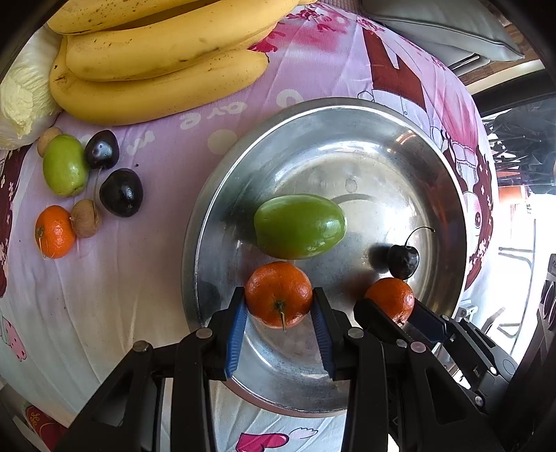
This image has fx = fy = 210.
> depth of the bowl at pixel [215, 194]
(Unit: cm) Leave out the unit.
9.9
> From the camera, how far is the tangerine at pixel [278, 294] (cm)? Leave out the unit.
10.4
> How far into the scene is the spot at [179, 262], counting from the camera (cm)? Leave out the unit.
12.6
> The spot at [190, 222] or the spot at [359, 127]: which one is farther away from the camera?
spot at [359, 127]
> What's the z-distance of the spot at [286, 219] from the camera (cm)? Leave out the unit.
10.7
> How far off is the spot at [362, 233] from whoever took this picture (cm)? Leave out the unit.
15.3
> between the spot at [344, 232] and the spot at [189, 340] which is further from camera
spot at [344, 232]
